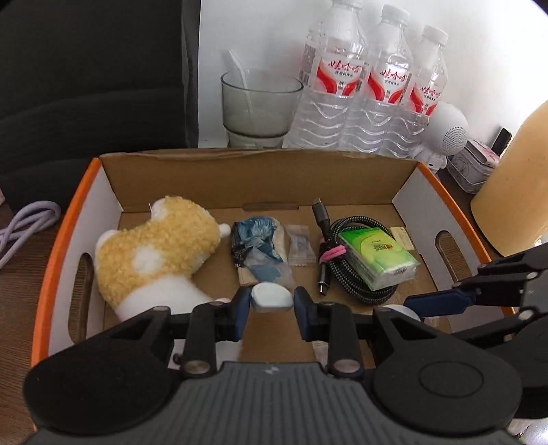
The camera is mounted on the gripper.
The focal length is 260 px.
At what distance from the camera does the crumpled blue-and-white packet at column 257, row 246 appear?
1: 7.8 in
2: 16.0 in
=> 1
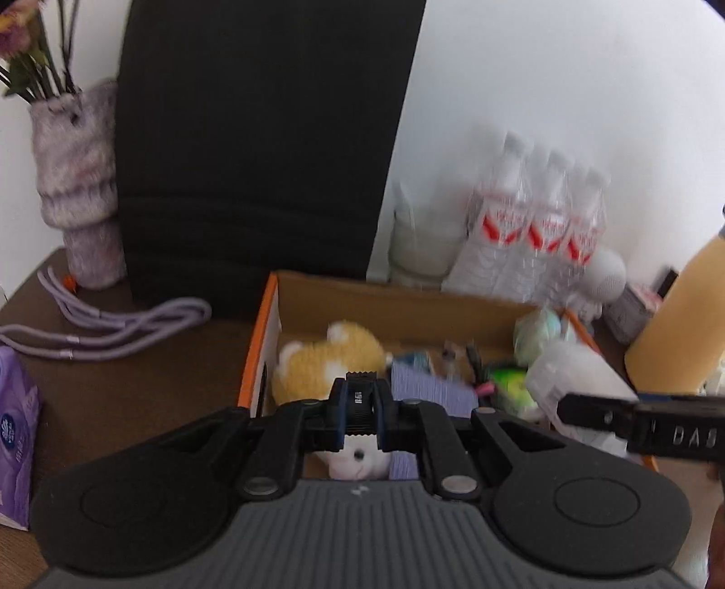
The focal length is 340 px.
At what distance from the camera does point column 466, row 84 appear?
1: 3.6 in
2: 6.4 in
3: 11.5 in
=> 3
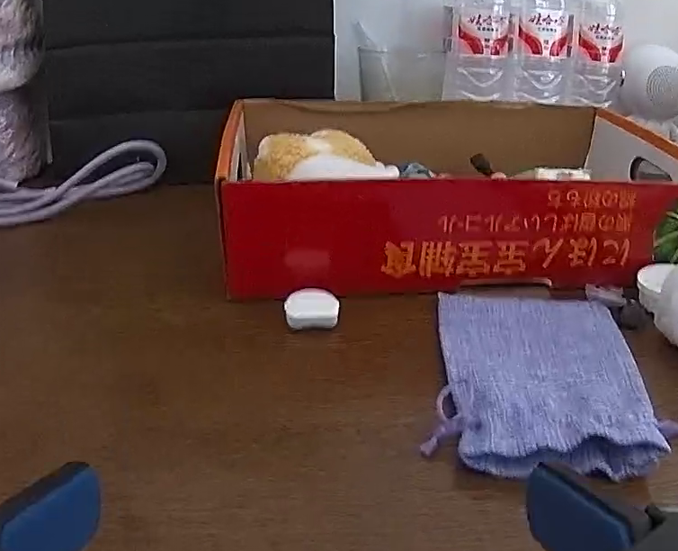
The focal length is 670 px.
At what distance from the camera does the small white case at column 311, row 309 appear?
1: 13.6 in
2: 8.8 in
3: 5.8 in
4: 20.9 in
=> 1
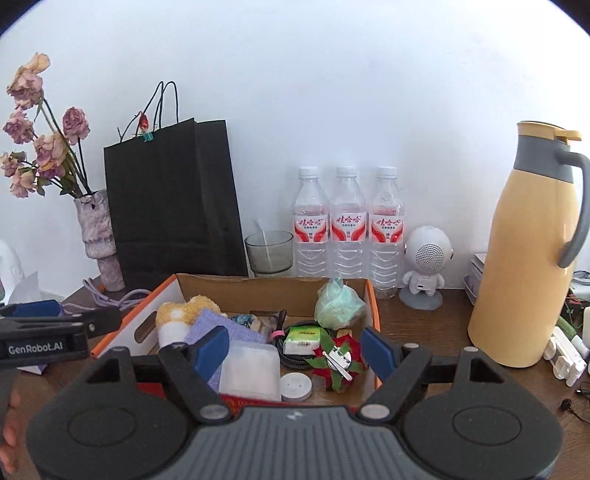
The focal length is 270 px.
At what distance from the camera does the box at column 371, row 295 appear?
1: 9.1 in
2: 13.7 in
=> 2
